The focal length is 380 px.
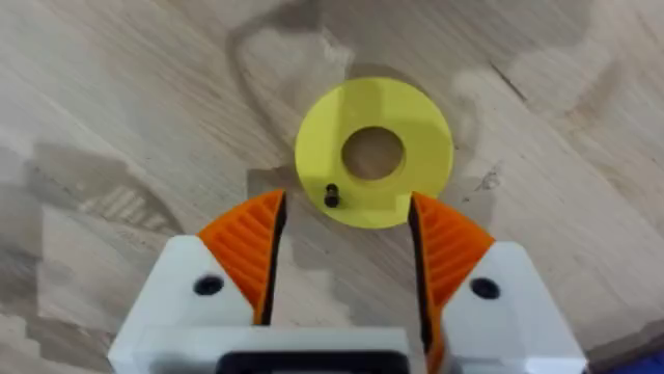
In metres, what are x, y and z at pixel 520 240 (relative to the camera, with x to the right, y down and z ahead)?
(0.125, 0.040, 0.258)

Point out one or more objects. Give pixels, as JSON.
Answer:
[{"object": "ring", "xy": [374, 152]}]

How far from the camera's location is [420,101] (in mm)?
208

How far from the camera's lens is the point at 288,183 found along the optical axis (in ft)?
0.796

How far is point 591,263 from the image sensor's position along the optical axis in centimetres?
26.5

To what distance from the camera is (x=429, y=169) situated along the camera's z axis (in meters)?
0.223

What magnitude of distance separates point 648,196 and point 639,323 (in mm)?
105

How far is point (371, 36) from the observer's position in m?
0.211

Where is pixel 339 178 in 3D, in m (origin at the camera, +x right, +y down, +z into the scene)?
(0.002, -0.002, 0.226)

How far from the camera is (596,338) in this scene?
288 millimetres

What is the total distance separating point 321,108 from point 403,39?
0.060m

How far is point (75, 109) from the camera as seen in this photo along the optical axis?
0.224 metres

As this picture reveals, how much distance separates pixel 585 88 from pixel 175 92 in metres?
0.240

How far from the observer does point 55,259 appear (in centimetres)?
26.0

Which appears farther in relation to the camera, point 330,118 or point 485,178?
point 485,178

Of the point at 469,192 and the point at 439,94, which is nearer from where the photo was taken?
the point at 439,94

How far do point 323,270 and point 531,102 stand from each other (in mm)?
172

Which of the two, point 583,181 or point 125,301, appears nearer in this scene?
point 583,181
